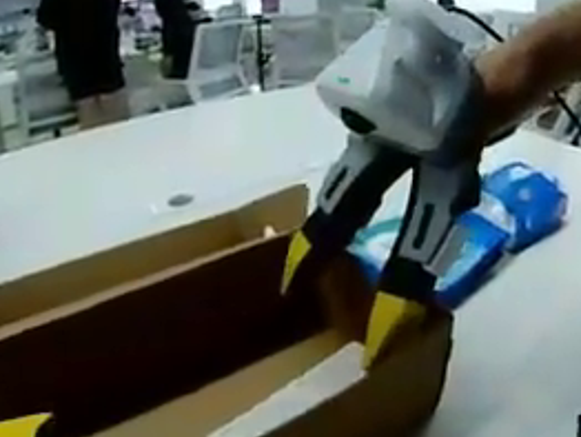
camera range to the shoe box at pixel <191, 387> (feet) = 1.1
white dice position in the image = Not in frame.
lens-to-spot at <227, 74> distance (feet) = 9.5
